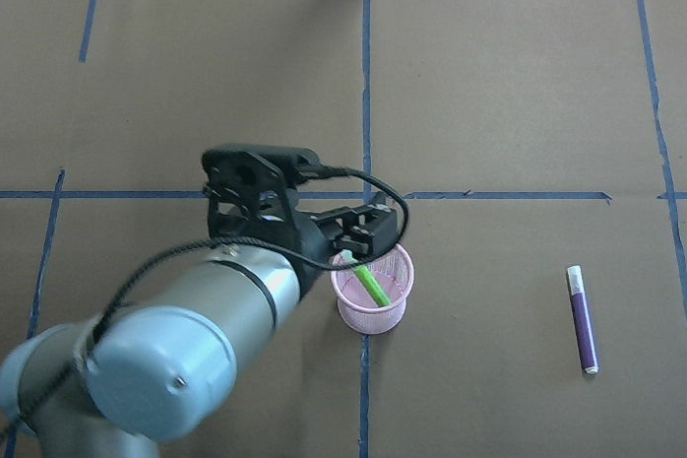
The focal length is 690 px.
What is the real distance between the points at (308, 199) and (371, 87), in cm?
19.2
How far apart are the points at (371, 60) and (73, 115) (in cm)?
41.5
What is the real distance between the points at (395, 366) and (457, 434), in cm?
10.7
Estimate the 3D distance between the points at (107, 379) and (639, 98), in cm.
81.7
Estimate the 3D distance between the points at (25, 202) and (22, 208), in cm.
0.9
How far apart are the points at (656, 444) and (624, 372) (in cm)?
8.8
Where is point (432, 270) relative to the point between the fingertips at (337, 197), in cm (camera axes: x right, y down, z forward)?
10.7, 6.9, 18.5
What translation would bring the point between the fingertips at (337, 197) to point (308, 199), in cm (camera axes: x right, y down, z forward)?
-5.2, -2.3, 22.2
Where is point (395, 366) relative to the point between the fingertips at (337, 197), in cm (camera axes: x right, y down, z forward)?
6.0, 18.5, 14.8
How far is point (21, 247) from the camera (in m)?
0.864
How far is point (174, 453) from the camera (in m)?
0.782
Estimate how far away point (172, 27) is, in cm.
99.1
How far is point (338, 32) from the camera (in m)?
0.988
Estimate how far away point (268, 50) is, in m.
0.979
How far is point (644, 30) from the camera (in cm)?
99.2
